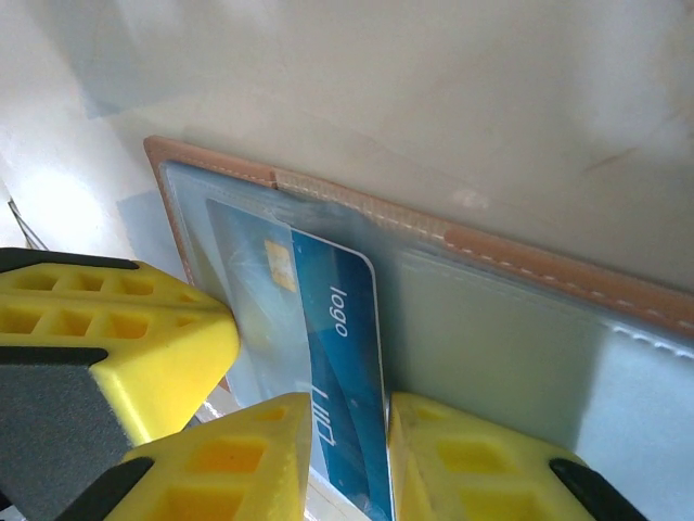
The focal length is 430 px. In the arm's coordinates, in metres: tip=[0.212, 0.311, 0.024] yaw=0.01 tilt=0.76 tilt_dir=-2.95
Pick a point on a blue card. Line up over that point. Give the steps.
Blue card: pixel (324, 326)
Spot straight below the gripper: (357, 406)
Offset right in the picture ≈ -0.010 m
Offset up in the picture ≈ 0.018 m
Picture right, in the arm's axes = (cos(yaw), sin(yaw)) = (cos(0.01), sin(0.01)) = (1.000, 0.010)
Picture up, in the arm's axes = (-sin(yaw), cos(yaw)) = (-0.010, 1.000)
Move = offset right × picture right + offset up × picture up = -0.010 × (1.000, 0.010) + 0.018 × (-0.010, 1.000) = (-0.010, 0.018) m
Target = tip + move = (0.212, 0.311) + (-0.010, 0.018) = (0.202, 0.329) m
Length of the move = √((-0.010)² + 0.018²) = 0.021 m
Already lined up (within 0.02 m)? 0.021 ≥ 0.02, so no
